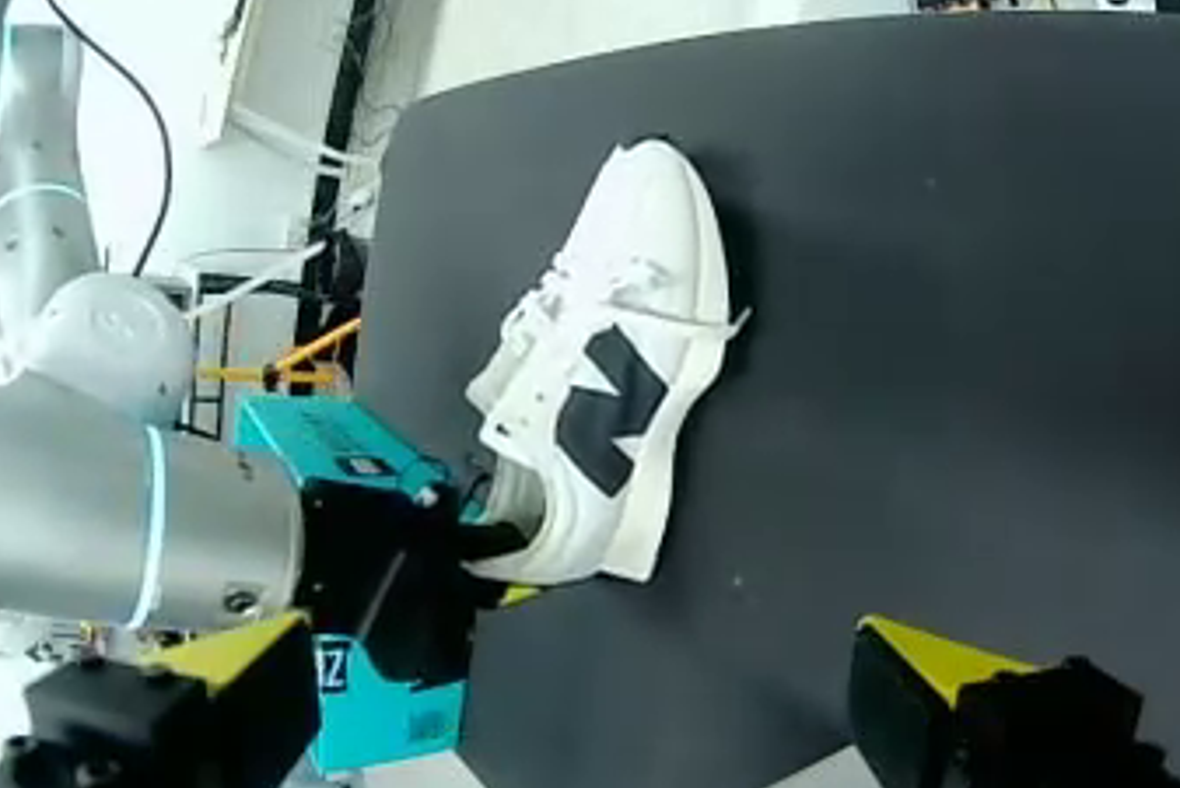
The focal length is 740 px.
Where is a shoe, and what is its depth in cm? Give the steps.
Position in the image: (614, 344)
Edge pixels: (525, 583), (672, 153)
Size in the image = sqrt((672 - 525)^2 + (583 - 153)^2) = 454 px
True size: about 27.6 cm
Depth = focal length * true size / size in the image = 740 * 27.6 / 454 = 45.0 cm
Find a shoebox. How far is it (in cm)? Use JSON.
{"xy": [383, 719], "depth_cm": 64.1}
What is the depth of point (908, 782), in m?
0.08
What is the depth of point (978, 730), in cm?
6.8
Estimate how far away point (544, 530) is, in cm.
43.7
